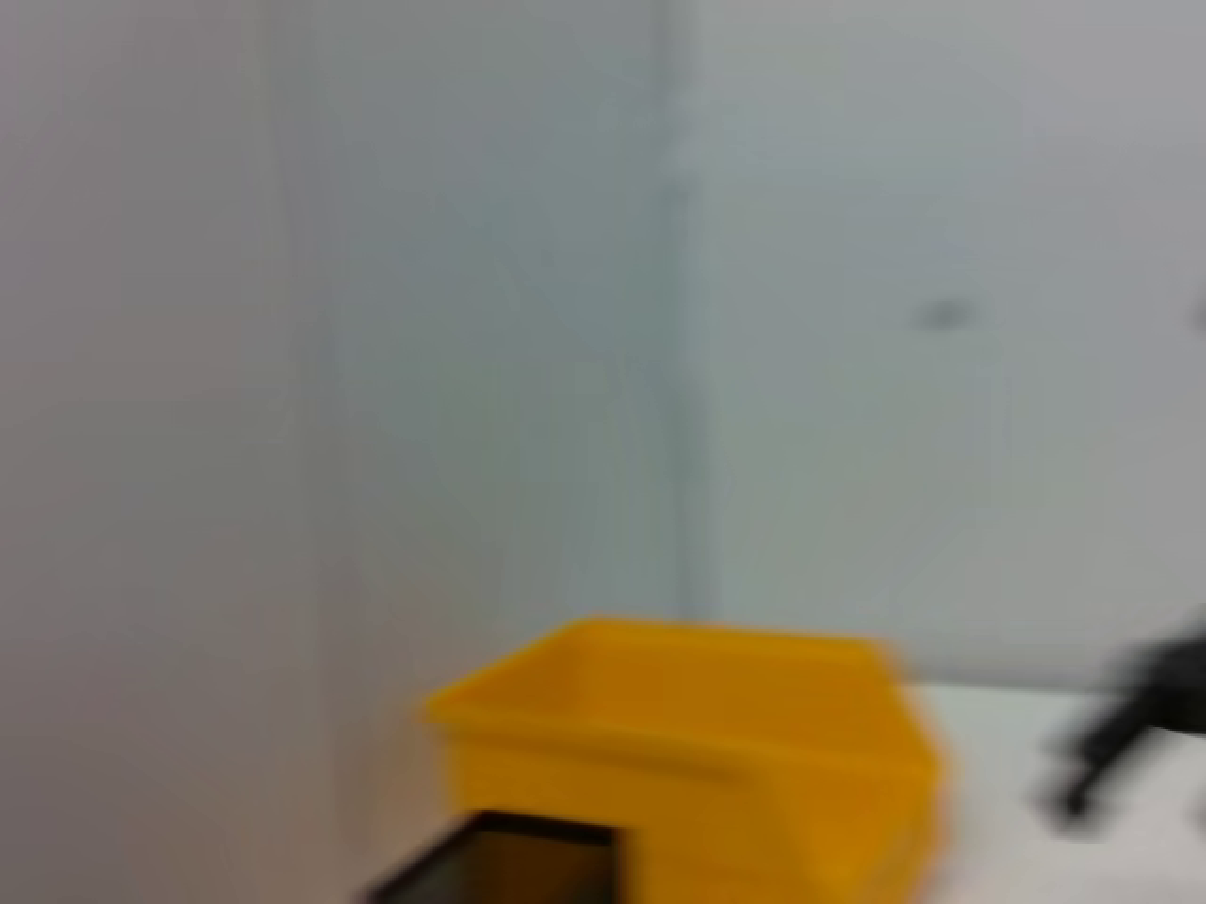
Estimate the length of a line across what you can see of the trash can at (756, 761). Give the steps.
Real span ≈ 24.2 cm
Opposite edges: (445, 761), (939, 761)
Span in pixels = 939 − 445 = 494 px
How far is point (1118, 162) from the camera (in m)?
0.754
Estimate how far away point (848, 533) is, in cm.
87.9
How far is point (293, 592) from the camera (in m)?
0.565
